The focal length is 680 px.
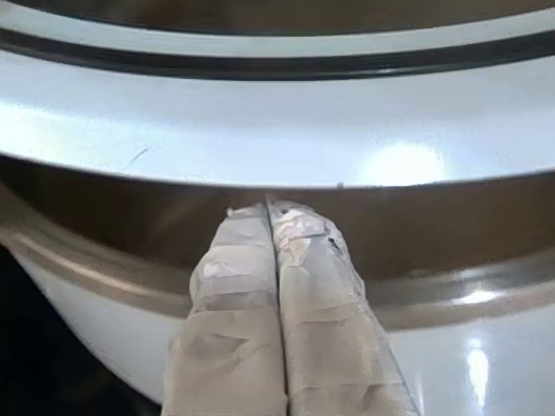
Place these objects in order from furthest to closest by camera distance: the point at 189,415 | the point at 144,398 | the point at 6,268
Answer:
the point at 6,268 → the point at 144,398 → the point at 189,415

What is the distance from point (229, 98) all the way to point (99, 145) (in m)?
0.02

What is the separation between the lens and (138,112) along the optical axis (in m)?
0.11

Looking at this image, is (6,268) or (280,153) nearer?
(280,153)

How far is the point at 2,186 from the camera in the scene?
186mm

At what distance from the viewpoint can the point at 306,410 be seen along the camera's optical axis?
0.08 m

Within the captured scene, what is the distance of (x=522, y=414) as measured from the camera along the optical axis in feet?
0.68

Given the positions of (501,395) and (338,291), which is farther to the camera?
(501,395)

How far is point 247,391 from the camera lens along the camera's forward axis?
80mm

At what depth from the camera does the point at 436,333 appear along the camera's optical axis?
0.16 metres

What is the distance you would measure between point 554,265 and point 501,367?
35 millimetres

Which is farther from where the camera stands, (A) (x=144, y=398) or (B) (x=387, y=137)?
(A) (x=144, y=398)

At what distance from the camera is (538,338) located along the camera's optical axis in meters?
0.17

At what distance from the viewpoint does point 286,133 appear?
107 mm

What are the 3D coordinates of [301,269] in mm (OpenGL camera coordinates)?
(3, -9, -98)

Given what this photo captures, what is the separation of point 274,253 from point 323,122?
0.02 m

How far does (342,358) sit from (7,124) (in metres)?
0.07

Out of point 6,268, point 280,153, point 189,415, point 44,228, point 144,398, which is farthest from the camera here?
point 6,268

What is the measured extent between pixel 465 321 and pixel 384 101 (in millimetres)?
68

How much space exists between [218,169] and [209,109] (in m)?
0.01

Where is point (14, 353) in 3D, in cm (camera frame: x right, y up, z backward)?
(-11.8, -6.4, -28.3)

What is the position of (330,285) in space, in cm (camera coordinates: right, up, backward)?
(0.7, -1.1, -9.5)

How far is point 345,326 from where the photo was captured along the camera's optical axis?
3.48 inches
